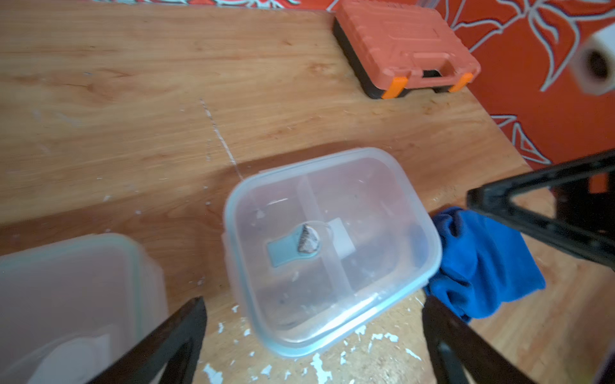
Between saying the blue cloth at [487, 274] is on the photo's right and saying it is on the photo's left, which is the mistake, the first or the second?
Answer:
the second
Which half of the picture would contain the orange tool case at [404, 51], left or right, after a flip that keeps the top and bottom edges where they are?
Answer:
left
